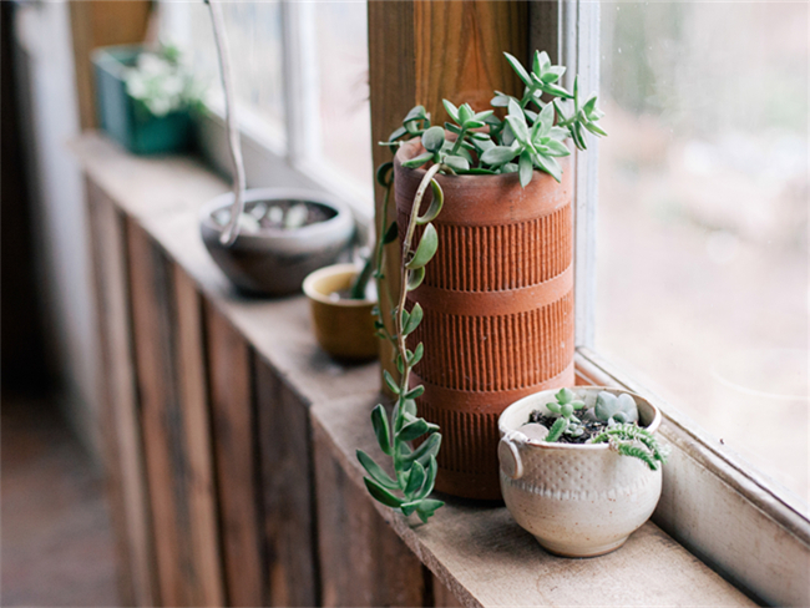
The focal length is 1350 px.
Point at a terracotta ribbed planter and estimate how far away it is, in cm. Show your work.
Pixel: (489, 309)
Opposite edges: (474, 496), (504, 175)
Span in pixels = √((504 - 474)² + (496 - 175)²) = 322 px
Physical span ≈ 22.9 cm
Depth = focal length · physical span / span in pixels = 1350 · 22.9 / 322 = 96.0 cm
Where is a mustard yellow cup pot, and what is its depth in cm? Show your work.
Pixel: (340, 315)
Opposite edges: (322, 268), (360, 360)
Span in pixels = √((360 - 322)² + (360 - 268)²) = 100 px
Physical span ≈ 9.3 cm
Depth = focal length · physical span / span in pixels = 1350 · 9.3 / 100 = 125.6 cm
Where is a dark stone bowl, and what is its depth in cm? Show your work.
Pixel: (278, 244)
Opposite edges: (208, 252), (353, 234)
Span in pixels = √((353 - 208)² + (252 - 234)²) = 146 px
Physical span ≈ 14.9 cm
Depth = focal length · physical span / span in pixels = 1350 · 14.9 / 146 = 137.8 cm
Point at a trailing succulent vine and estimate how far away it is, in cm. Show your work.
Pixel: (459, 156)
Opposite edges: (373, 496), (537, 51)
Span in pixels = √((537 - 373)² + (496 - 51)²) = 474 px
Physical span ≈ 33.0 cm
Depth = focal length · physical span / span in pixels = 1350 · 33.0 / 474 = 94.0 cm
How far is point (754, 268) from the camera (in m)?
0.932
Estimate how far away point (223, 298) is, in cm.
144.6
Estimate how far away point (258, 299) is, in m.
1.439
